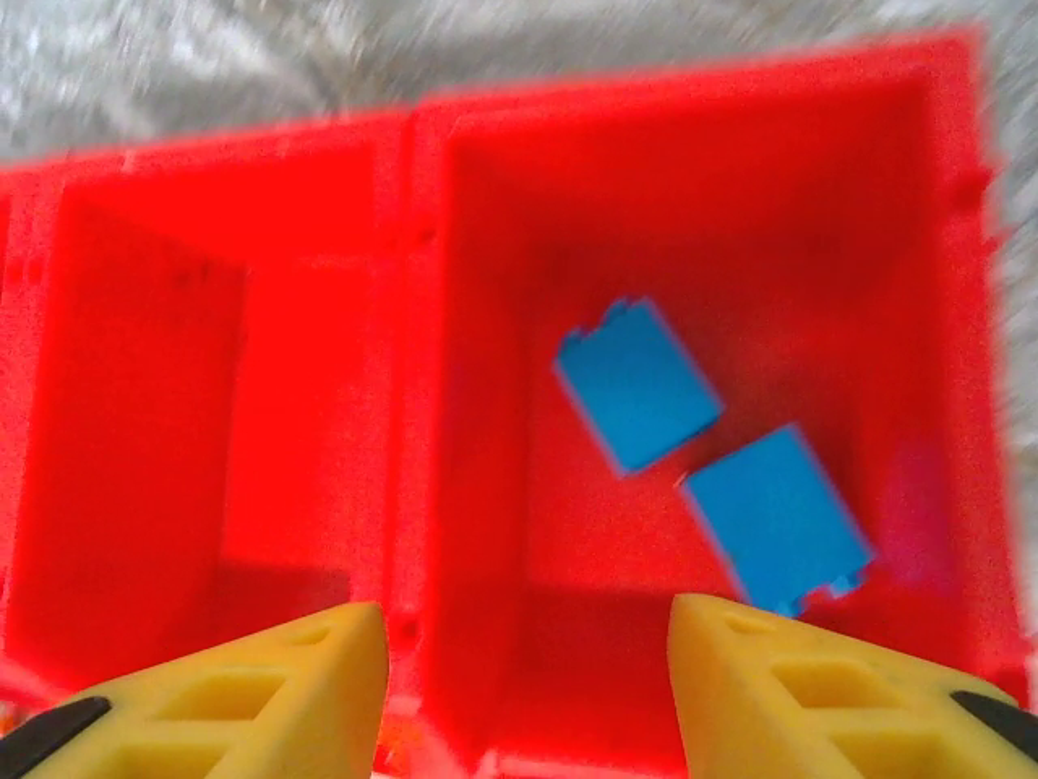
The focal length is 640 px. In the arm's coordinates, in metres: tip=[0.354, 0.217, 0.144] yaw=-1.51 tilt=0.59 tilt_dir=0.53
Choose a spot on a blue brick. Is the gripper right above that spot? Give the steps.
Blue brick: pixel (636, 385)
Where the gripper would land: (629, 527)
Gap right in the picture ≈ 0.008 m
Gap up in the picture ≈ 0.043 m
Picture right, in the arm's axes = (cos(yaw), sin(yaw)) = (cos(-1.51), sin(-1.51)) = (0.061, -0.998)
Picture up, in the arm's axes = (-sin(yaw), cos(yaw)) = (0.998, 0.061)
Move = gap right × picture right + gap up × picture up = 0.008 × (0.061, -0.998) + 0.043 × (0.998, 0.061) = (0.043, -0.005) m
Target = tip + move = (0.354, 0.217) + (0.043, -0.005) = (0.397, 0.212) m
Length of the move = √(0.043² + (-0.005)²) = 0.043 m
Lined up (within 0.02 m)? 0.043 ≥ 0.02, so no
